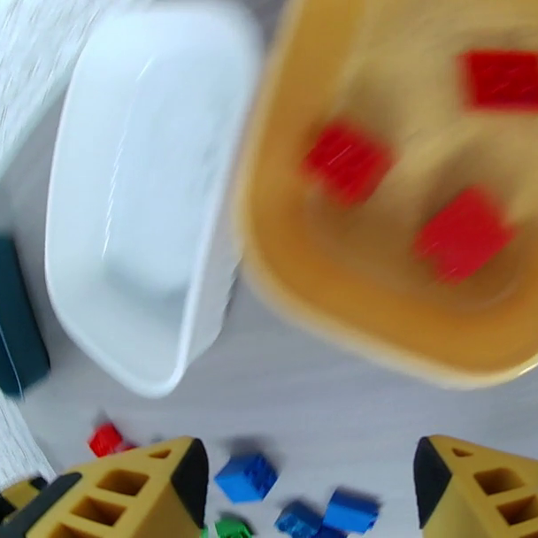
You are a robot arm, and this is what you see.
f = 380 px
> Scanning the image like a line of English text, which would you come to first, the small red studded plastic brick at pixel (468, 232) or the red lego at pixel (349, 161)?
the red lego
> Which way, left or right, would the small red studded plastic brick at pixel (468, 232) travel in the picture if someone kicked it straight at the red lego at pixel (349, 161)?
left
